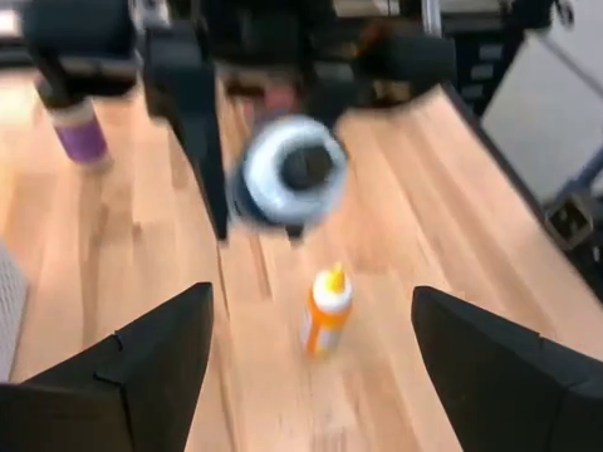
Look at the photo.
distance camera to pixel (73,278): 380 mm
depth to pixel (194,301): 90 mm
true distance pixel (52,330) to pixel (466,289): 394 mm
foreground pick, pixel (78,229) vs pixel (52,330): pixel (52,330)
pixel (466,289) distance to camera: 415 mm
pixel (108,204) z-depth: 440 mm
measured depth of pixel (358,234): 446 mm
